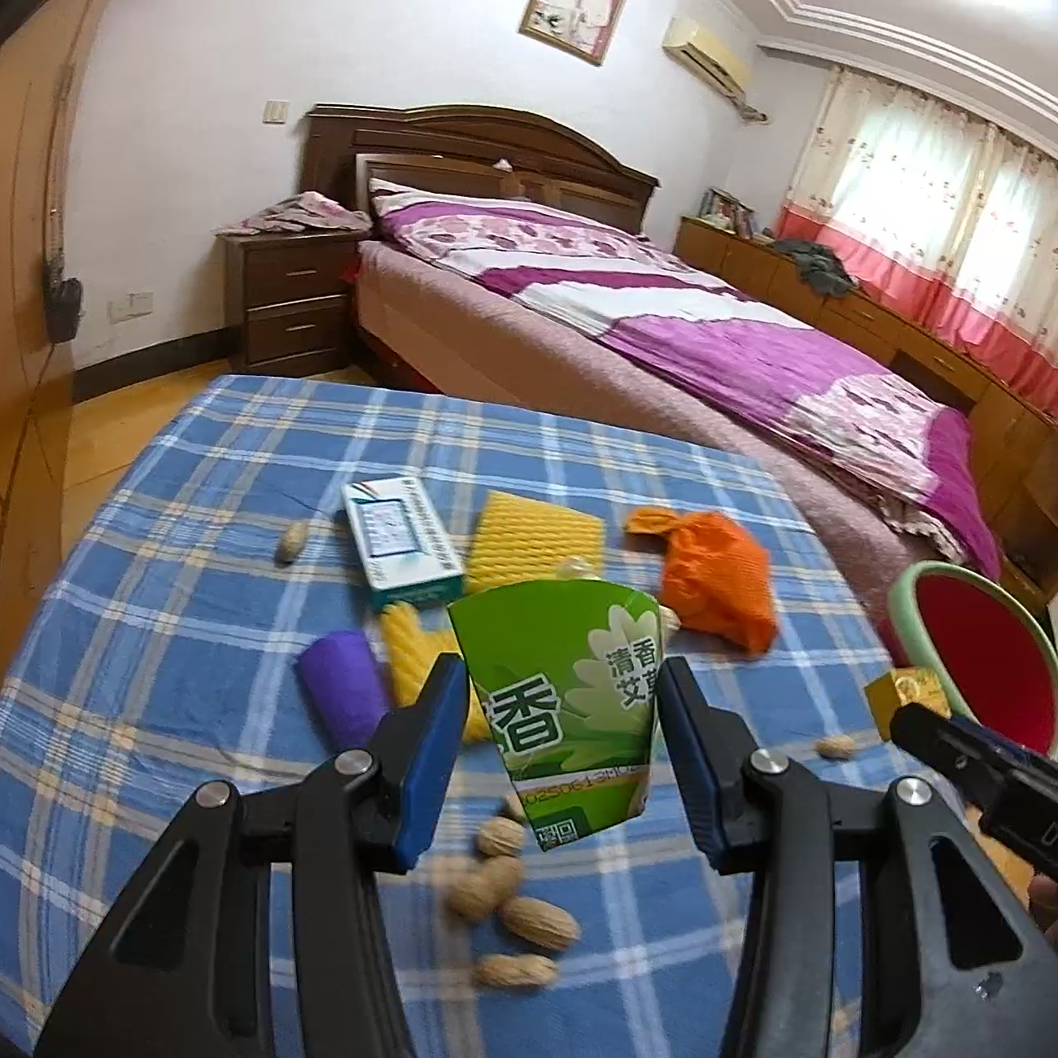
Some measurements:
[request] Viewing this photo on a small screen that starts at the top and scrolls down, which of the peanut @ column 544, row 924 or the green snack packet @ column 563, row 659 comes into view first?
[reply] the green snack packet
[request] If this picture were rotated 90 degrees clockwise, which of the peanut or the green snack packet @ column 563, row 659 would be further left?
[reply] the peanut
